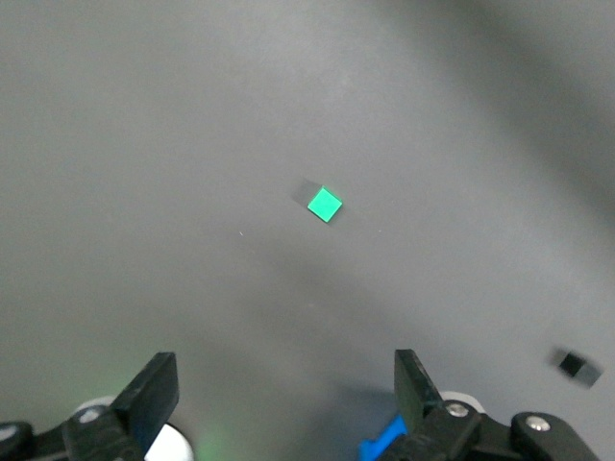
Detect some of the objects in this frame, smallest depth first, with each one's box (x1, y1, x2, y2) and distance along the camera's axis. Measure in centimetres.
- green cube: [308, 186, 342, 223], 52.4 cm
- white round object: [74, 396, 115, 413], 66.1 cm

